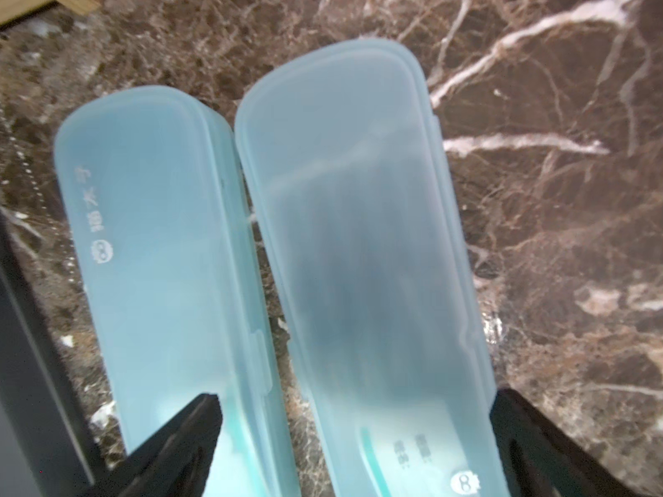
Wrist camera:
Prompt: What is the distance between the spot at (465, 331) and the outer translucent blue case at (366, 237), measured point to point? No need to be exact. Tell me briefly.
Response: Roughly 2 inches.

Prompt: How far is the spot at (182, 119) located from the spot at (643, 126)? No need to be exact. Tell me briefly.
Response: Just about 7 inches.

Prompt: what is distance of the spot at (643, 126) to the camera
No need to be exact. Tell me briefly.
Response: Roughly 4 inches from the viewpoint.

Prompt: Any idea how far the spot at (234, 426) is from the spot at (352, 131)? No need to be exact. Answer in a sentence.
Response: I'd say 5 inches.

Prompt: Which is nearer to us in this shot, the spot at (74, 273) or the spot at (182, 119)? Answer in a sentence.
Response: That's the spot at (182, 119).

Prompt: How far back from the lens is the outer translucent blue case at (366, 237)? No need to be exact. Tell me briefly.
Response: Depth: 5 inches.

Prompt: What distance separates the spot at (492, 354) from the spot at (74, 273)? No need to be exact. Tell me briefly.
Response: Close to 8 inches.

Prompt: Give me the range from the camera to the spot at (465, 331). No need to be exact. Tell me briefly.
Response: 5 inches or so.

